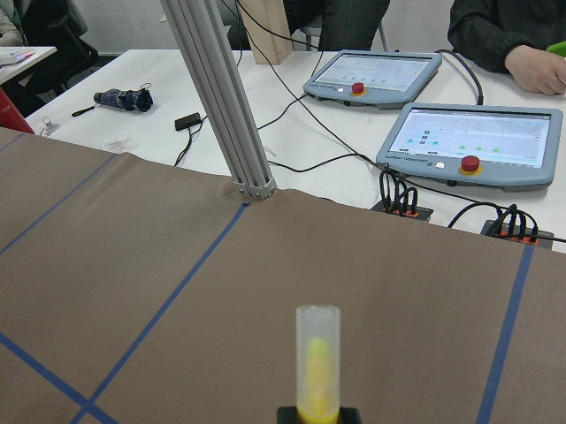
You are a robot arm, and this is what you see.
**Question:** Which is the more faraway one, the surface at x=159, y=395 or the surface at x=76, y=101?
**Answer:** The surface at x=76, y=101, it's more distant.

**Question:** Of the surface at x=340, y=54 and the surface at x=503, y=254, which lies nearer to the camera?
**Answer:** The surface at x=503, y=254 is in front.

**Question:** How much more depth does the surface at x=426, y=147 have than the surface at x=443, y=380?
**Answer:** Estimated 37.2 cm.

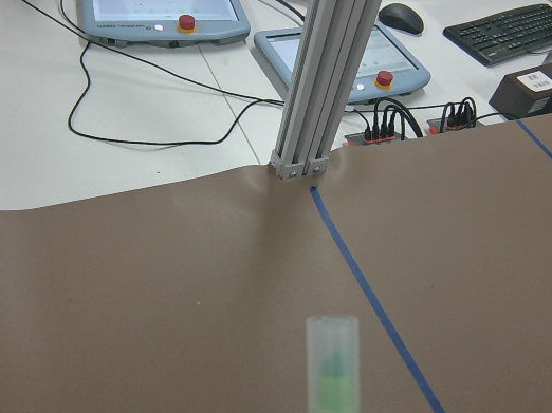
**Question:** Which is the more faraway one, the surface at x=296, y=205 or the surface at x=491, y=412?
**Answer:** The surface at x=296, y=205, it's more distant.

**Question:** Of the surface at x=26, y=150 and the surface at x=7, y=17, which lies nearer to the camera?
**Answer:** The surface at x=26, y=150 is in front.

**Question:** How much more depth does the surface at x=354, y=244 have than the surface at x=105, y=276?
**Answer:** Estimated 7.4 cm.

